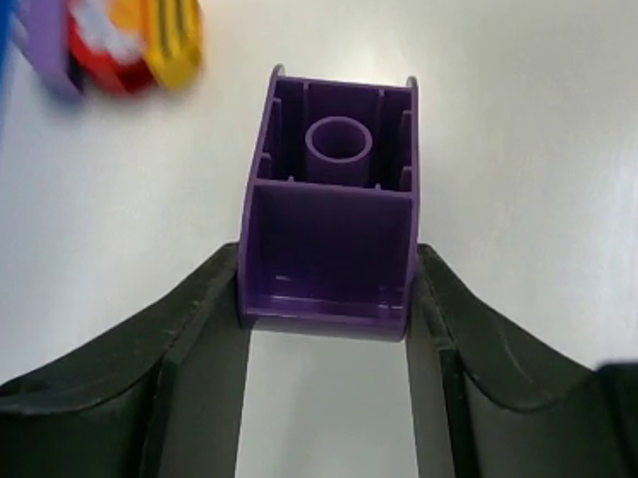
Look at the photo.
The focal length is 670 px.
Question: What's the actual width across the purple lego at (326, 262), in millimeters?
Answer: 32

Question: What's the span of the purple lego at (326, 262) along its longest direction, in millimeters?
Answer: 52

Question: What's the camera's distance to the purple lego at (326, 262), in millimeters?
Answer: 131

